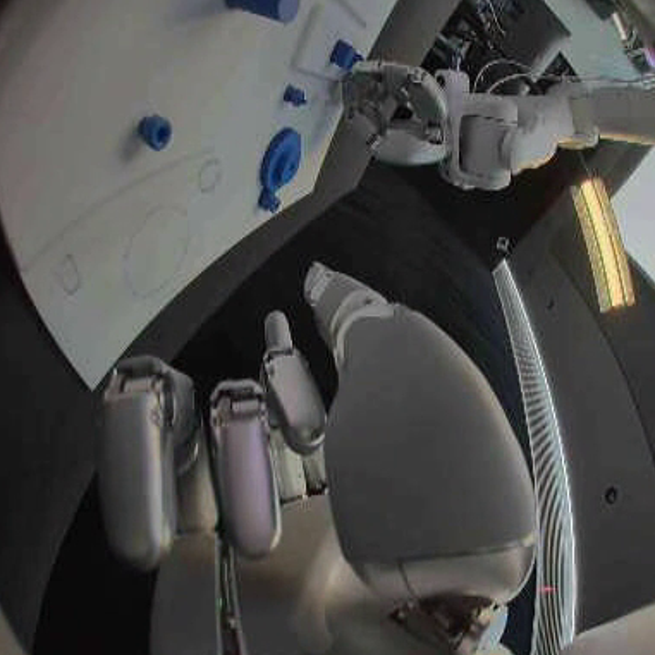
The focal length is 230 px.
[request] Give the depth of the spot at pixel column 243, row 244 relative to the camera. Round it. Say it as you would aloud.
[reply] thirty centimetres
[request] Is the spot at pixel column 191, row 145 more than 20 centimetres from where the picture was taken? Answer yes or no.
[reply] no
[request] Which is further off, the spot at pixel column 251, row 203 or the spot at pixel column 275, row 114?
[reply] the spot at pixel column 251, row 203
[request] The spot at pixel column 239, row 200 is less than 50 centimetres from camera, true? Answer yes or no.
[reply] yes
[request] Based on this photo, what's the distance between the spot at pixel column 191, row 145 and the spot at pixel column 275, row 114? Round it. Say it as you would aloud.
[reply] nine centimetres
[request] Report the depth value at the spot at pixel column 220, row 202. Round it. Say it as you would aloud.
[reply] nineteen centimetres
